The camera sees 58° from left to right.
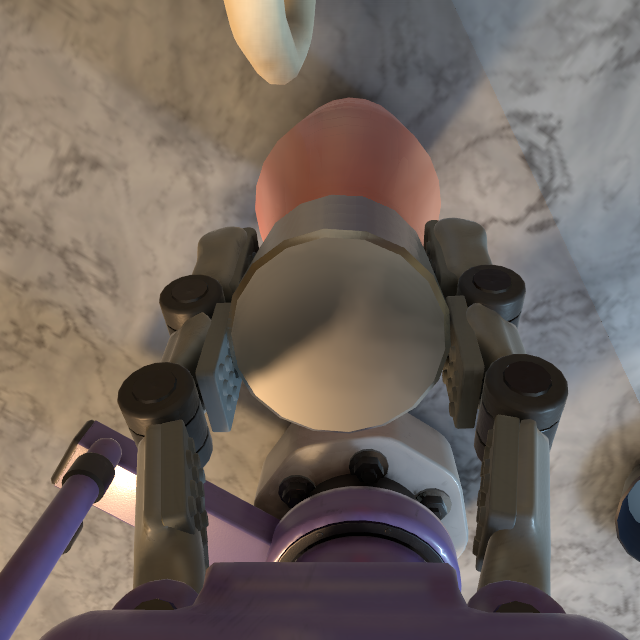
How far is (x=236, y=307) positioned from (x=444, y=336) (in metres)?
0.038

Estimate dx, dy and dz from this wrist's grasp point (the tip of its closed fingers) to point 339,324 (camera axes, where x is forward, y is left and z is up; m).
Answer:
(-0.025, 0.001, -0.009)

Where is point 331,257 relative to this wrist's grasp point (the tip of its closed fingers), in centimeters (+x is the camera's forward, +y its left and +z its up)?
(-3.0, 0.3, 0.3)

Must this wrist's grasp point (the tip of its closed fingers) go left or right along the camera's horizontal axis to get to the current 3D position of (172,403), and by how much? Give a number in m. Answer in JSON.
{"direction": "left", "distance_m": 0.029}

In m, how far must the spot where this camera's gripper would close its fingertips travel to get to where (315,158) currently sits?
0.055

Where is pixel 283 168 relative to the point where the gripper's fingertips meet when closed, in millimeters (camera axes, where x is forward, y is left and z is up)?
(49, 16, 40)

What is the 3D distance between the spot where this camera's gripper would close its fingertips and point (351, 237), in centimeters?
3.2

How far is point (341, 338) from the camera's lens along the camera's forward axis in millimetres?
106

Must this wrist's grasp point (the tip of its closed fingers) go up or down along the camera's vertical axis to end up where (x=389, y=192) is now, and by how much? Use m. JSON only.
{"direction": "up", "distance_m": 0.026}

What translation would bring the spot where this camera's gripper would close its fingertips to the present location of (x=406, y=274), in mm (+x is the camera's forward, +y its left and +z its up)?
(-30, -10, 0)

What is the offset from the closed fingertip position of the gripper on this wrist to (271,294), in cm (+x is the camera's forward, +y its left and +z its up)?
(-2.7, 1.3, -0.3)

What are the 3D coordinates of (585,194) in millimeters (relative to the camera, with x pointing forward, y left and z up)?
(346, -160, 75)

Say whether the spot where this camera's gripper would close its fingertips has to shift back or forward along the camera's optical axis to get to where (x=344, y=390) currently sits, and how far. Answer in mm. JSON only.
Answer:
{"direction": "back", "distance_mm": 20}

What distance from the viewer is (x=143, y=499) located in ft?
0.276

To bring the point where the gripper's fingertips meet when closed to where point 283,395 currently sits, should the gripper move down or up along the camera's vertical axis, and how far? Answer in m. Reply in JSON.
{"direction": "down", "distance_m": 0.022}

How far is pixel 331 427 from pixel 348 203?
0.046 m

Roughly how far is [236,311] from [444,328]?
0.124ft

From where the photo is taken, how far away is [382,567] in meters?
0.063

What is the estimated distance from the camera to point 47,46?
33.1 centimetres

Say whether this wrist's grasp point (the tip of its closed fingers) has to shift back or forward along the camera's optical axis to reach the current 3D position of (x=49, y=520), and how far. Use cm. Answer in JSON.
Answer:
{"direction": "forward", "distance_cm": 13.7}
